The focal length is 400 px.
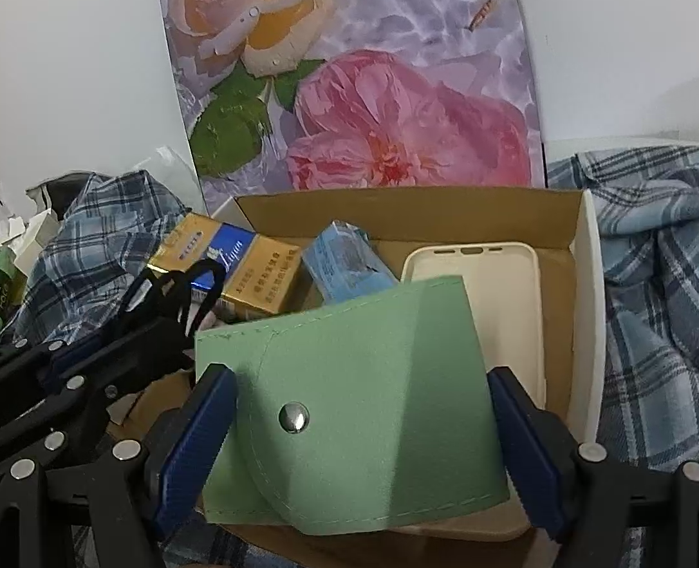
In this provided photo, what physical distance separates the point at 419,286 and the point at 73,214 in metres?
0.401

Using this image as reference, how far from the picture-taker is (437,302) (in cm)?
11.2

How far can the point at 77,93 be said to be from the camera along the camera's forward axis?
16.44 inches

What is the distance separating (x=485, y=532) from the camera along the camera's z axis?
0.108 metres

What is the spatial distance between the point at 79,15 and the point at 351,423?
22.31 inches

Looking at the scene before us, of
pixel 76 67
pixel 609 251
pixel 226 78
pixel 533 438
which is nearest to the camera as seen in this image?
pixel 533 438

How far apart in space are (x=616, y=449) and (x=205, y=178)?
1.195ft

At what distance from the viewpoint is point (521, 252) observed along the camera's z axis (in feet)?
0.637

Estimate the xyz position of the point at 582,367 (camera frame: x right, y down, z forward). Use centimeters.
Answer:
(8.4, 3.1, 12.3)

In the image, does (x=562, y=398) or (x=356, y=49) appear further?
(x=356, y=49)

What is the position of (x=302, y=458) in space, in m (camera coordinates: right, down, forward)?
(-0.014, 0.051, 0.106)

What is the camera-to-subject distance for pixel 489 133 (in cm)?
22.0

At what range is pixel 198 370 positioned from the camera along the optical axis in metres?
0.126

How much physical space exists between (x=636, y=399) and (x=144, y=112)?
1.776 feet

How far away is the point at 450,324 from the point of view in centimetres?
10.9

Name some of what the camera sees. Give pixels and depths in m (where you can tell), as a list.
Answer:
- blue packet (347, 261): 0.189 m
- open cardboard box (582, 300)
- green snap pouch (357, 403): 0.108 m
- cream phone case (492, 300): 0.183 m

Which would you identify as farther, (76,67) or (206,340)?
(76,67)

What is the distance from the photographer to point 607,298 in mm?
162
